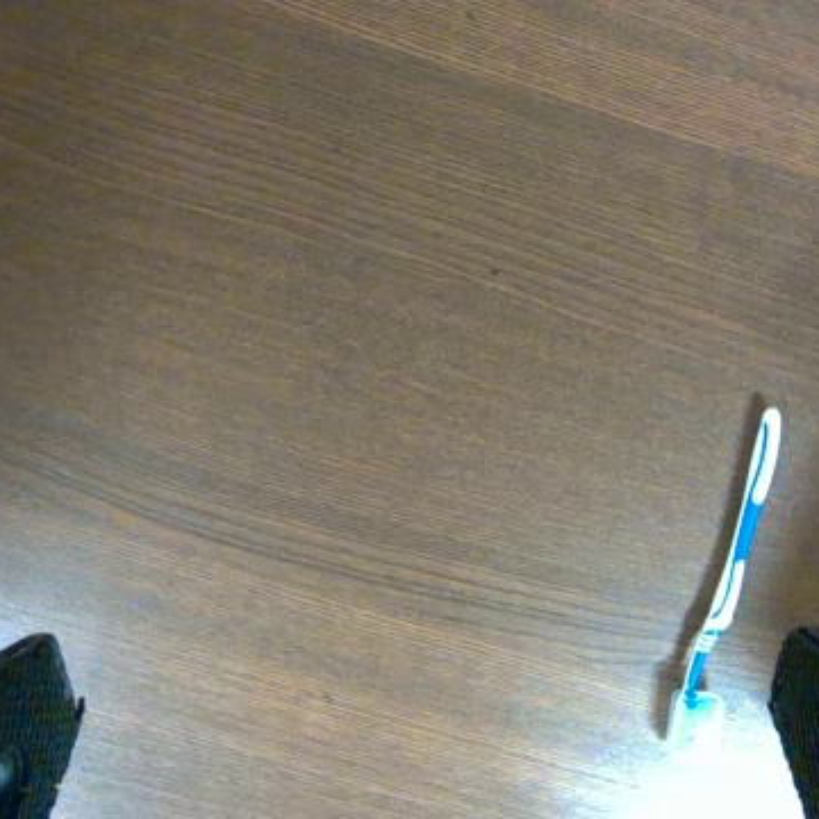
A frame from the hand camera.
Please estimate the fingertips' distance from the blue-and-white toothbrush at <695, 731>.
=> 0.355 m
